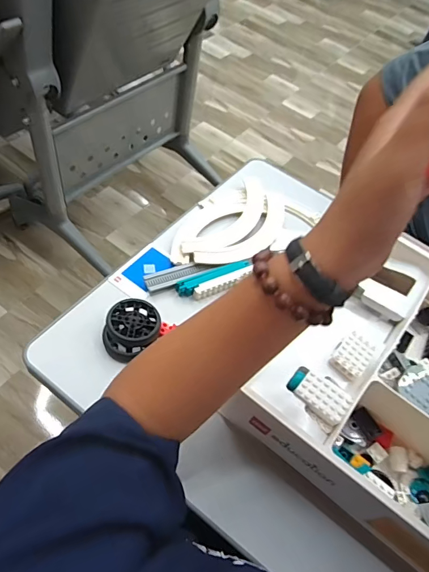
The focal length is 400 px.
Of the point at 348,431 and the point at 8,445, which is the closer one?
the point at 348,431

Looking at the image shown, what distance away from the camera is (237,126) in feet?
6.365

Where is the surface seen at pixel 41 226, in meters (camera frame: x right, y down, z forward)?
(-0.583, -0.199, 1.325)

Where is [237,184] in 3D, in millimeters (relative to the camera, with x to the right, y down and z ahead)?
(33, -151, 629)

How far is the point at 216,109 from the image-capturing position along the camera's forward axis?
2009 millimetres

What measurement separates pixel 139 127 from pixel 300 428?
1.200 m

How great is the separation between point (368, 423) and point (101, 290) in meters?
0.334

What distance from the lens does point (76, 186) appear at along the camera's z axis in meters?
1.415

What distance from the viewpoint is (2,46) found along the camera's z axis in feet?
2.490

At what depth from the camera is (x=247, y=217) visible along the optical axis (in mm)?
586

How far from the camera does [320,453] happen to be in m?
0.327

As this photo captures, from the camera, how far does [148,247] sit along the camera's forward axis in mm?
537

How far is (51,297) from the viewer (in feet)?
3.876

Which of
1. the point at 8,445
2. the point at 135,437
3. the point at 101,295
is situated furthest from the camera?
the point at 8,445

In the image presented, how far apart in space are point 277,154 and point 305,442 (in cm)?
165.4

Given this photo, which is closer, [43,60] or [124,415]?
[124,415]

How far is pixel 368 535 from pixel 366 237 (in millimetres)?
297

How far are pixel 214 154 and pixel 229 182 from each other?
1172 mm

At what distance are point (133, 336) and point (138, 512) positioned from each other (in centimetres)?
23.1

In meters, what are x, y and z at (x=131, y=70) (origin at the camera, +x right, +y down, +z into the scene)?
(-0.295, -0.749, 1.464)

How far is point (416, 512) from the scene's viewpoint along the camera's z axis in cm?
37.4

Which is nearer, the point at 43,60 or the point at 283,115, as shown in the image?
the point at 43,60

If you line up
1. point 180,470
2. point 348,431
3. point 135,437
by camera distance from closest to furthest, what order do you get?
point 135,437
point 180,470
point 348,431
